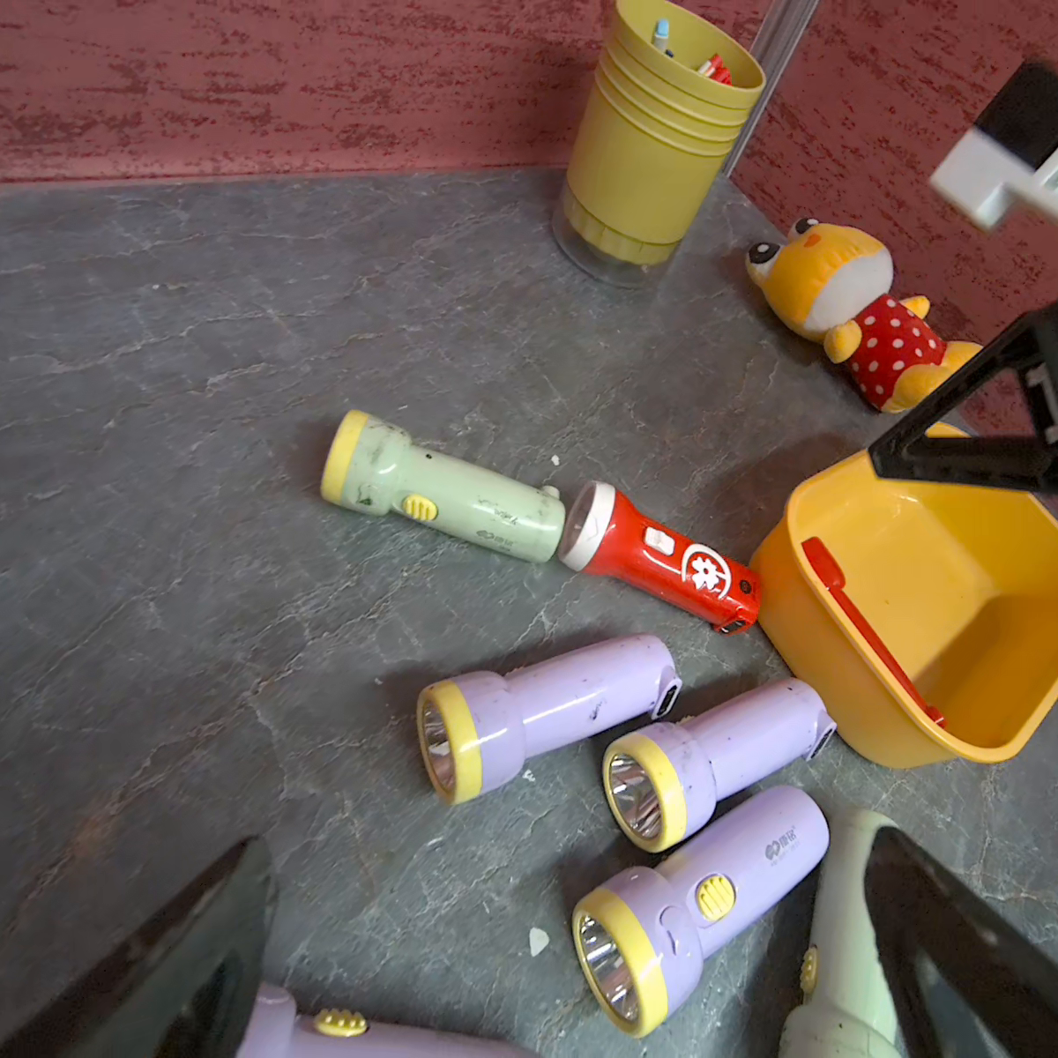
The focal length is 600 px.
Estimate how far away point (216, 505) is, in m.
0.289
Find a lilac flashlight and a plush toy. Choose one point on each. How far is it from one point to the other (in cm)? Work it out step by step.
Lilac flashlight: at (661, 916), depth ≈ 21.8 cm
Plush toy: at (826, 277), depth ≈ 50.5 cm
Gap in the image plane ≈ 37.9 cm
Depth gap = 50.5 - 21.8 = 28.7 cm
Straight-line distance = √(gap in the image plane² + depth gap²) = √(37.9² + 28.7²) = 47.5 cm
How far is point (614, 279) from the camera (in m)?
0.500
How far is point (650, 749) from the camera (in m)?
0.253
